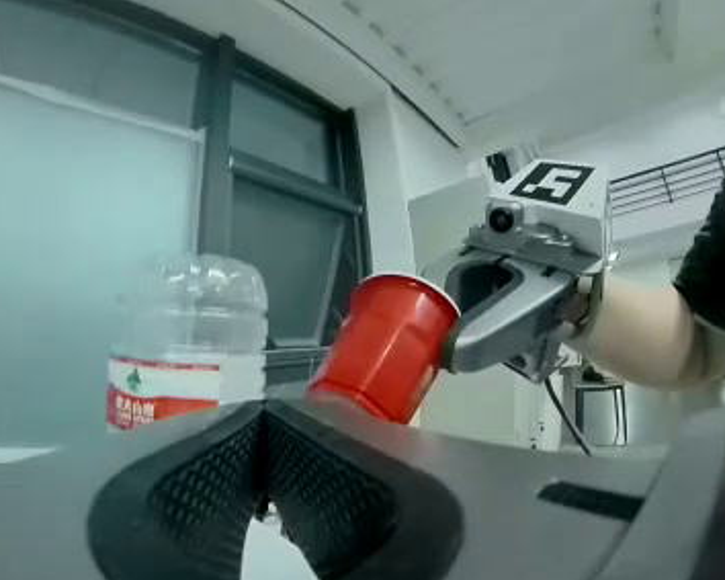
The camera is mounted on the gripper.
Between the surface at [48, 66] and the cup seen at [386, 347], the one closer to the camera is the cup seen at [386, 347].
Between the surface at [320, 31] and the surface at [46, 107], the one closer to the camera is the surface at [46, 107].
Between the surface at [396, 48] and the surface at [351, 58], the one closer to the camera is the surface at [351, 58].
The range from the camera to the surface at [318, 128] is 1.75 m.
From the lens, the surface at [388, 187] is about 1.66 m away.
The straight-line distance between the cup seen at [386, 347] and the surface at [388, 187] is 1.62 m.
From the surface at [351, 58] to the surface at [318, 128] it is 0.46 m.
